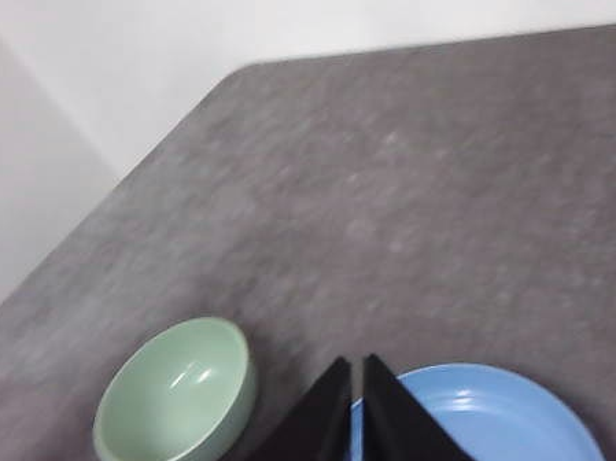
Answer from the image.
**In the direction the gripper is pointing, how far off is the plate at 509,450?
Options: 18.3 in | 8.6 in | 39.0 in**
8.6 in

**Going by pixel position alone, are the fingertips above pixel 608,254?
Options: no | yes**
no

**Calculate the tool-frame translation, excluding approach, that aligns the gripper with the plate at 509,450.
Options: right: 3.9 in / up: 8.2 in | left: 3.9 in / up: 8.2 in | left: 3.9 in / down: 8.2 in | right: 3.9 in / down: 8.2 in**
right: 3.9 in / down: 8.2 in

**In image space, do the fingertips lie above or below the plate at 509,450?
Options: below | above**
above

